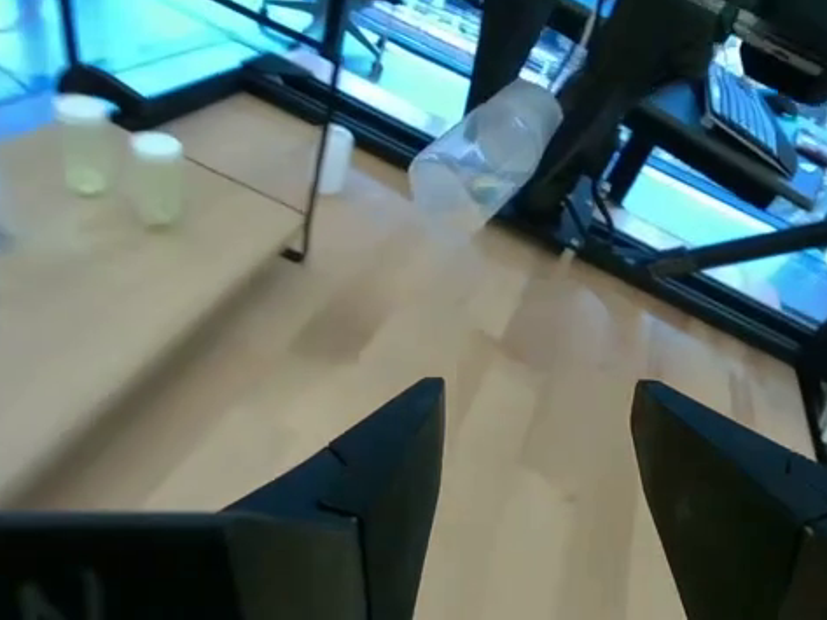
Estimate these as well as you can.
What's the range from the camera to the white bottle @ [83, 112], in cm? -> 34.5
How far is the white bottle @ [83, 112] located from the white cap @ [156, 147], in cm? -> 5.1
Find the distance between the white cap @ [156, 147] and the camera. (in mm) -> 345
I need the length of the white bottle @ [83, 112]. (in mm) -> 65
